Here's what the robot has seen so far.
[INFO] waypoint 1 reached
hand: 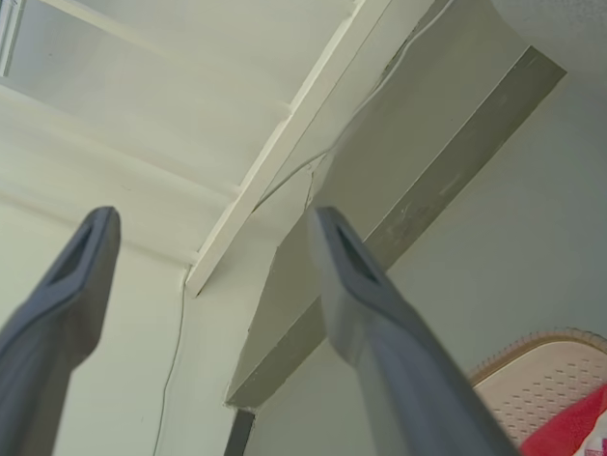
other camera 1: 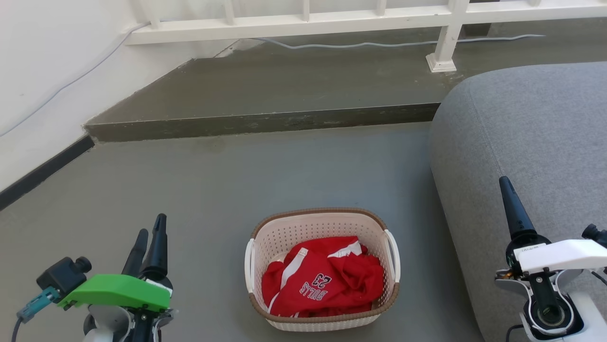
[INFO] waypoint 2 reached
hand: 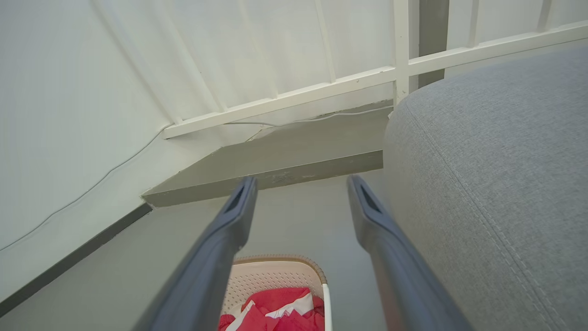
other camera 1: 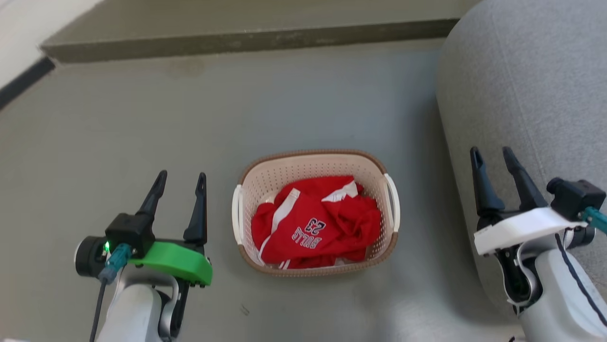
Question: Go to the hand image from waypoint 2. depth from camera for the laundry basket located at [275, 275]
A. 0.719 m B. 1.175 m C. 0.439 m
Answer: C

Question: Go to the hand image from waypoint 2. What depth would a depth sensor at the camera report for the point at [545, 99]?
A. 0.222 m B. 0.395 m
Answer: A

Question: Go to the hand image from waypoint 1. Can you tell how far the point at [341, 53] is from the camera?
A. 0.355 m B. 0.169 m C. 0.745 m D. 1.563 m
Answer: C

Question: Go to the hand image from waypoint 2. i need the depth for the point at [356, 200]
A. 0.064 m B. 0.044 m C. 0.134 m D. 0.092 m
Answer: D

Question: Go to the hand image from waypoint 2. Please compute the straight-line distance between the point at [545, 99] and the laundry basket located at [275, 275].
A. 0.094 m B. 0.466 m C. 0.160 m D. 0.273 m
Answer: B

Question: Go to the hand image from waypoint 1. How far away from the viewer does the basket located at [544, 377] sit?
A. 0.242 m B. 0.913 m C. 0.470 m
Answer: C

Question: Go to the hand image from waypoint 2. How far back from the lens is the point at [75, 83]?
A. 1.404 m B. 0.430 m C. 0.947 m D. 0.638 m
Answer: D

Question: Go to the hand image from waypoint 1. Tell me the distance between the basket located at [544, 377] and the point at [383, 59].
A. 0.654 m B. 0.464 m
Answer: A

